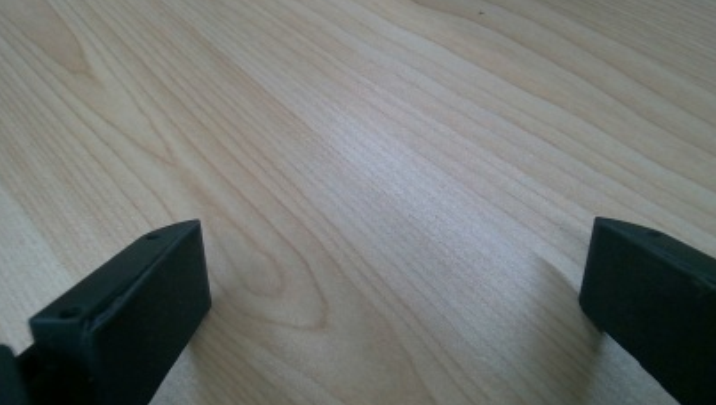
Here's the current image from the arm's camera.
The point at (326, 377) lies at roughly 85 millimetres from the camera.
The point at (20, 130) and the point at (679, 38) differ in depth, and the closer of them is the point at (20, 130).
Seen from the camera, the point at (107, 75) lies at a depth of 125 millimetres.
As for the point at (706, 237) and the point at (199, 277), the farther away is the point at (706, 237).
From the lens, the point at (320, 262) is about 97 millimetres away.
